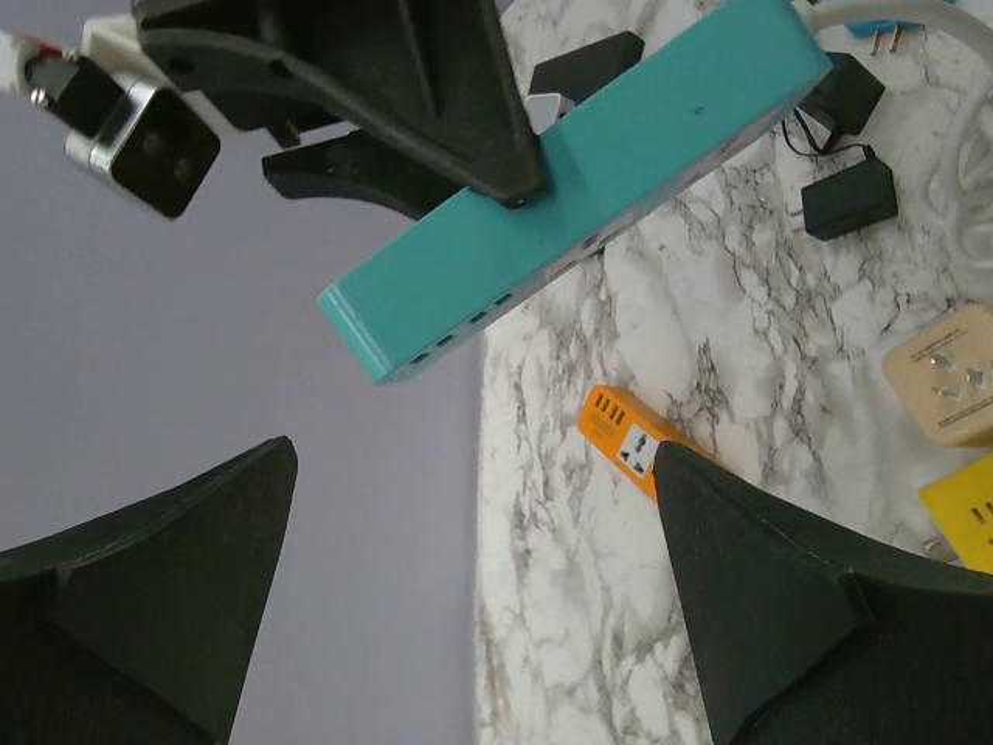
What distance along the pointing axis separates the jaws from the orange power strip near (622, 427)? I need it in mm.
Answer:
218 mm.
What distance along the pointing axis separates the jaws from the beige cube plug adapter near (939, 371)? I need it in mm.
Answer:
115 mm.
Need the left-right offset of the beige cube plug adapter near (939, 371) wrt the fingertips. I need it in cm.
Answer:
22.6 cm to the right.
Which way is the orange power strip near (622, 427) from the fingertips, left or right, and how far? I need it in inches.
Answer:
4.3 in to the right.
